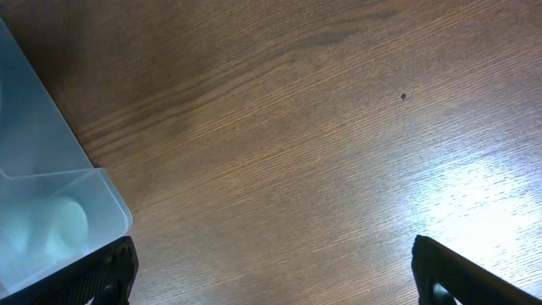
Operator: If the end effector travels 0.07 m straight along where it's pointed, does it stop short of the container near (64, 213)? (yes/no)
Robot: yes
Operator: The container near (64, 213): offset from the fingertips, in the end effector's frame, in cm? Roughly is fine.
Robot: 23 cm left, then 12 cm down, then 17 cm forward
